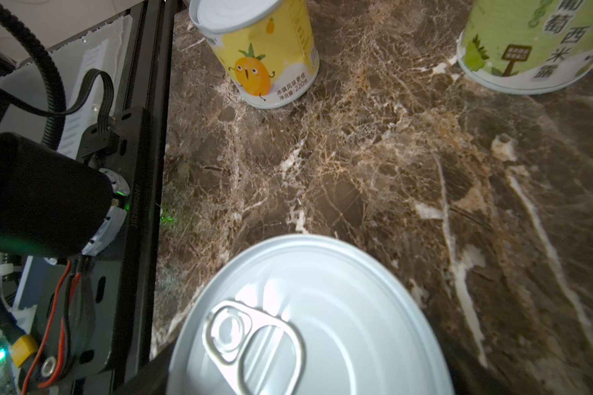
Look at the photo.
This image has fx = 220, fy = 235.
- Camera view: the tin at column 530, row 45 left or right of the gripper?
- Right.
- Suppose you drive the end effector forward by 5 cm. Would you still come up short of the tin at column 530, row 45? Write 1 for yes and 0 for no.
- 1
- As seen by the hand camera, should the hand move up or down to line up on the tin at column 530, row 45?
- Up.
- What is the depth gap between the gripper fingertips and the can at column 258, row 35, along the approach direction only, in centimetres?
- 9.8 cm.
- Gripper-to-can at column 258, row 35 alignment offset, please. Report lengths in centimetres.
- 3.0 cm to the left, then 10.8 cm up.
